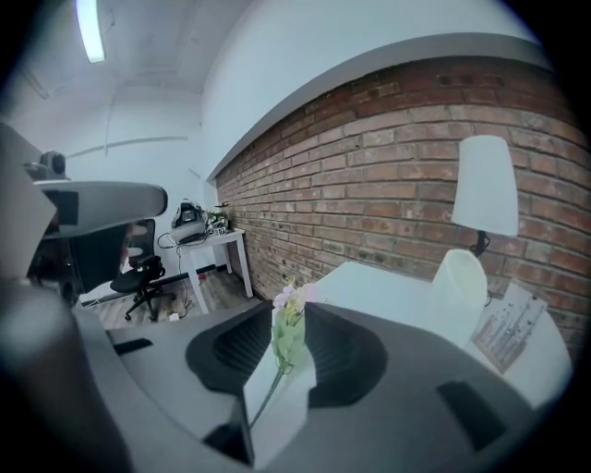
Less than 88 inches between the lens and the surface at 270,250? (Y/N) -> Y
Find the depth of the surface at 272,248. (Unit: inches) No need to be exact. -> 38 inches
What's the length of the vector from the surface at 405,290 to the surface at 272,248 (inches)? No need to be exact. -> 31 inches
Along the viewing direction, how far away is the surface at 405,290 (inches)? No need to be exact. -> 13 inches
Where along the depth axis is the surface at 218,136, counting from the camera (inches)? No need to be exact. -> 41 inches
